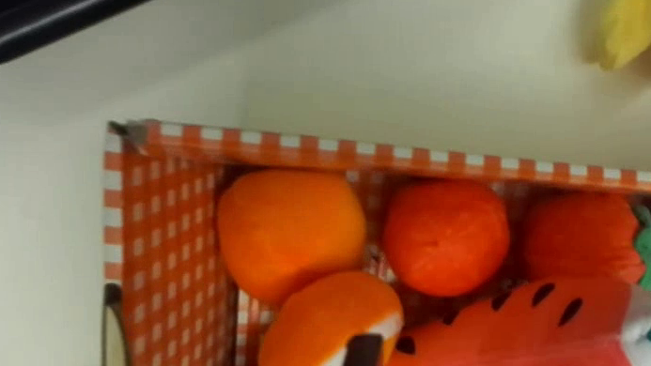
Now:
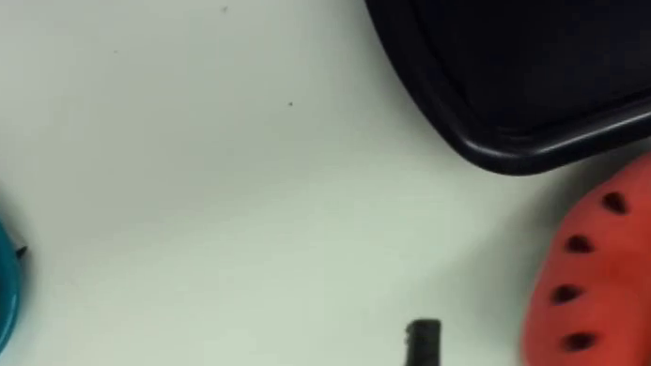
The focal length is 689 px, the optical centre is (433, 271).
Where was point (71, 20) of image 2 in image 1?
out of view
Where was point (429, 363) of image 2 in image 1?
on the gripper
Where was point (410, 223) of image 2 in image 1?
out of view
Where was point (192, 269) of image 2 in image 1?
out of view
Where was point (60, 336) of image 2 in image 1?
out of view
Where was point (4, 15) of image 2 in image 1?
out of view
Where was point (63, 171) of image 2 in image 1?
out of view
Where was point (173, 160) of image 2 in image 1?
out of view
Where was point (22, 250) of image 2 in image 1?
out of view
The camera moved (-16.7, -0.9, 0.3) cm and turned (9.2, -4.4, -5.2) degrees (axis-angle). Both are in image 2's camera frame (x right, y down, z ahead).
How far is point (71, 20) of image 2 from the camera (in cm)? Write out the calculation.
In image 1: out of view, so can't triangulate
Estimated depth ≈ 27.0 cm
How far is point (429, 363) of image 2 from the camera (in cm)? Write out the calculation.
In image 1: it moves with the camera, so can't triangulate
Estimated depth ≈ 14.0 cm
